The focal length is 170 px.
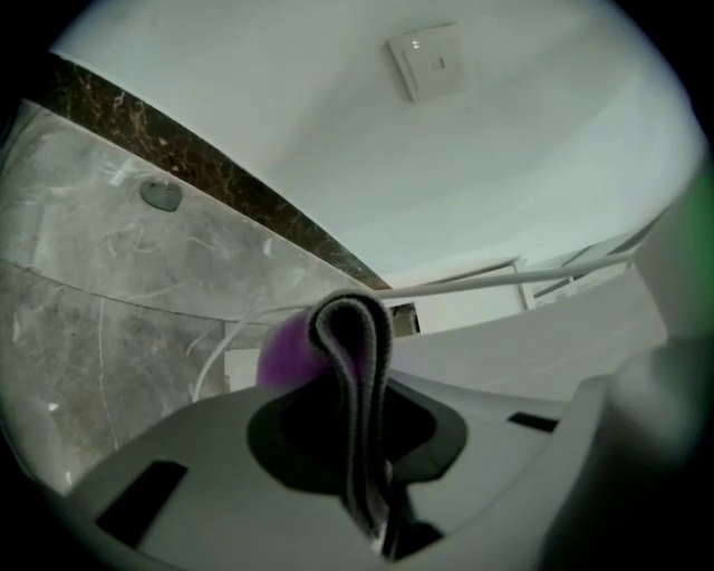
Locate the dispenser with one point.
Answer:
[501, 358]

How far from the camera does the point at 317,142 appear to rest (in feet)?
0.589

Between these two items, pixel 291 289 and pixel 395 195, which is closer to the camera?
pixel 395 195

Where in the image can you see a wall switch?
[430,61]

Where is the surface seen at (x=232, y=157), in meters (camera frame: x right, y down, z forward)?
(-0.174, -0.180, 0.169)

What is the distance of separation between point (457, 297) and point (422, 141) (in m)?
0.759

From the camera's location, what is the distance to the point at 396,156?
213 millimetres

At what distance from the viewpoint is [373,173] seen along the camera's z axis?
9.45 inches

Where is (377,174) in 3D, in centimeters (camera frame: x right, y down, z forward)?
(3.3, -18.0, 24.3)

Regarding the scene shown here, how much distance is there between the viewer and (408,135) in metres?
0.180

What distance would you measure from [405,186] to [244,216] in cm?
31.0

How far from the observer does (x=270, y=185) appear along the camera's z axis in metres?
0.232

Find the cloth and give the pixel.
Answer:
(356, 358)

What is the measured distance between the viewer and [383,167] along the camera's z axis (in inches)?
9.10

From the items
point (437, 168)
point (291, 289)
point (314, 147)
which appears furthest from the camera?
point (291, 289)

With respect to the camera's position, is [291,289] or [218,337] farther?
[291,289]

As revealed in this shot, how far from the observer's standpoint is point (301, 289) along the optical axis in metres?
0.396

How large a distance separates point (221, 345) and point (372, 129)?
0.363 m

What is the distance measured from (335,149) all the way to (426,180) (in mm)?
165

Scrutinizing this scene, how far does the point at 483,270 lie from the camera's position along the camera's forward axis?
73.7 centimetres
